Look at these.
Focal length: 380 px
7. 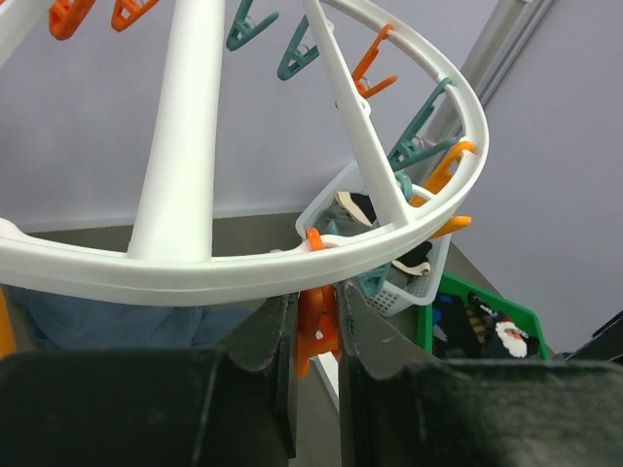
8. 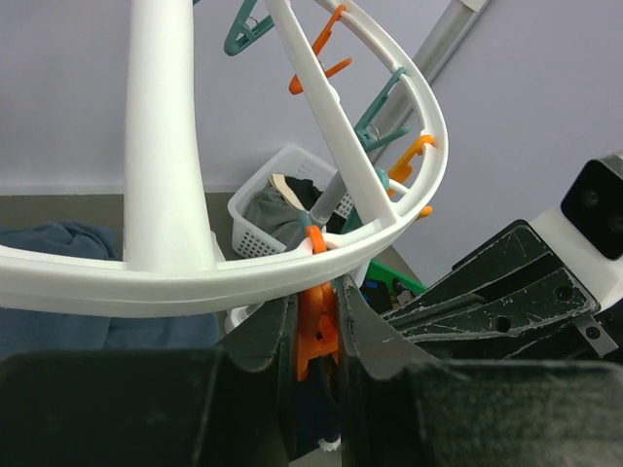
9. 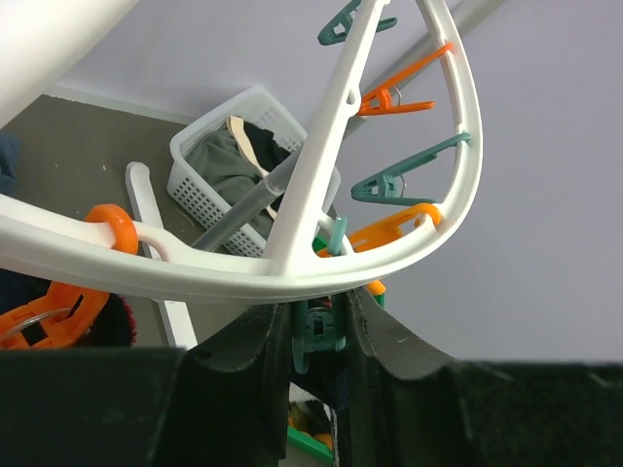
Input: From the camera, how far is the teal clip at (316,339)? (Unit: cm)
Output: It's roughly 11.9 cm from the lens.
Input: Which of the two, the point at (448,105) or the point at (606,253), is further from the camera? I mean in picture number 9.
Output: The point at (448,105) is further.
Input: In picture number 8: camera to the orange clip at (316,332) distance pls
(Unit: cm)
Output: About 12.3 cm.
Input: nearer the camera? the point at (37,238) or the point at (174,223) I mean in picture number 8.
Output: It looks like the point at (174,223) is nearer.
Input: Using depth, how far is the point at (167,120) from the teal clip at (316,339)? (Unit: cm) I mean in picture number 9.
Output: Around 68.0 cm, point to point.
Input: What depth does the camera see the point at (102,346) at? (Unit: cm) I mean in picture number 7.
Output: The depth is 43.5 cm.
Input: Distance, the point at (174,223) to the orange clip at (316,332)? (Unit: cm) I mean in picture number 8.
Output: Around 5.6 cm, point to point.
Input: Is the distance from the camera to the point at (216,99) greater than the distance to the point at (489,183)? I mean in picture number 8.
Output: no
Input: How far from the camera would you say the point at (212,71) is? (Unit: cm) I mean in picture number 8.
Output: About 63.1 cm.
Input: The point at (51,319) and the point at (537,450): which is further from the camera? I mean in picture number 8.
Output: The point at (51,319) is further away.
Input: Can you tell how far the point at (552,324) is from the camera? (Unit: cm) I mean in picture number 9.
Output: Approximately 69.4 cm.
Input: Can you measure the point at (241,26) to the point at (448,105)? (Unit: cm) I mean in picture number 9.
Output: Somewhere around 46.1 cm.
